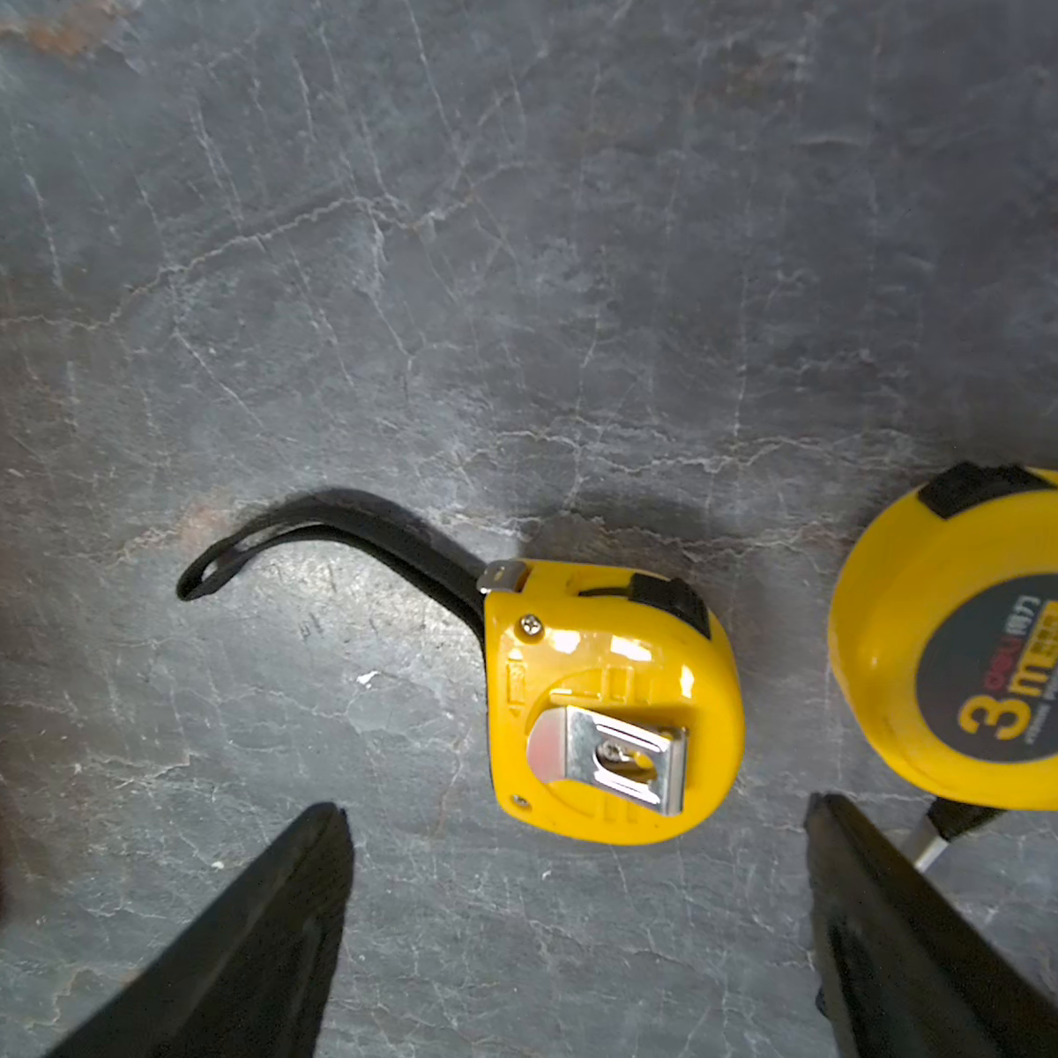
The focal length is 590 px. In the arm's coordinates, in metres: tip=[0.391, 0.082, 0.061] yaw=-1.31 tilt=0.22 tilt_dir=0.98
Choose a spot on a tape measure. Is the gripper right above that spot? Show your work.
Tape measure: pixel (1034, 597)
Going straight down, the gripper lands at: (598, 735)
Offset right in the picture ≈ 0.073 m
Offset up in the picture ≈ 0.035 m
Picture right, in the arm's axes = (cos(yaw), sin(yaw)) = (cos(-1.31), sin(-1.31)) = (0.258, -0.966)
Picture up, in the arm's axes = (-sin(yaw), cos(yaw)) = (0.966, 0.258)
Move = offset right · picture right + offset up · picture up = 0.073 · (0.258, -0.966) + 0.035 · (0.966, 0.258) = (0.053, -0.061) m
New position = tip + move = (0.391, 0.082) + (0.053, -0.061) = (0.444, 0.021) m
Distance to move = √(0.053² + (-0.061)²) = 0.081 m
Lined up (within 0.02 m)? 0.081 ≥ 0.02, so no
